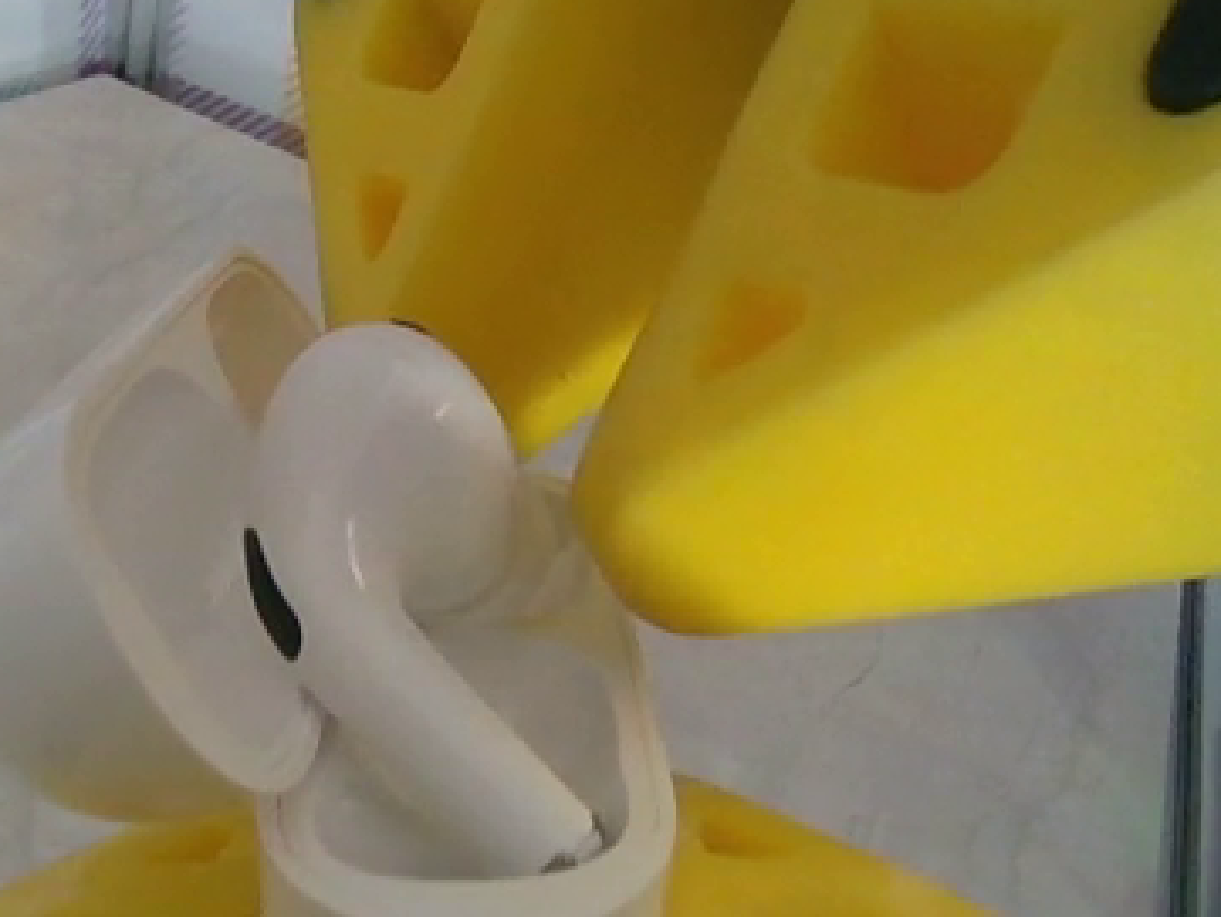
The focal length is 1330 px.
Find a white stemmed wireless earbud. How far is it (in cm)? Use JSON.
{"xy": [383, 461], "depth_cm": 6.8}
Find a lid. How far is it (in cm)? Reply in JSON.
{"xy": [126, 681], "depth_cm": 5.4}
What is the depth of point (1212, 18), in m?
0.057
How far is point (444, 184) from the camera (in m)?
0.085
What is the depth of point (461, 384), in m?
0.072
